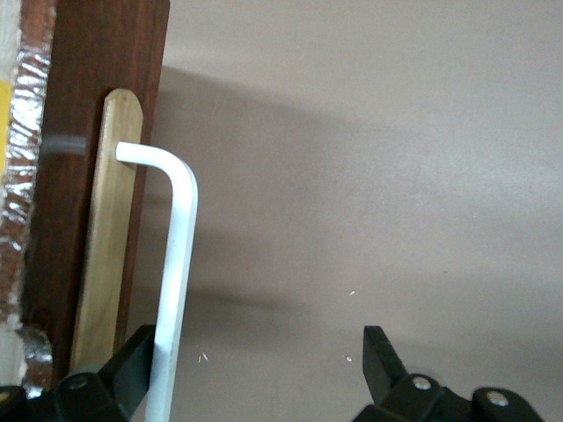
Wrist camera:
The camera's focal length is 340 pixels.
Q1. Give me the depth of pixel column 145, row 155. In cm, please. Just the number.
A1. 13.1

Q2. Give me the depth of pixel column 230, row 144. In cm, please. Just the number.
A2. 28.2

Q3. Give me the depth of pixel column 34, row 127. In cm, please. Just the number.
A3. 10.2

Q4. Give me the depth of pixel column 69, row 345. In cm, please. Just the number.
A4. 12.6

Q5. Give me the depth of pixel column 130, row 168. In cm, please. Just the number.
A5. 14.4

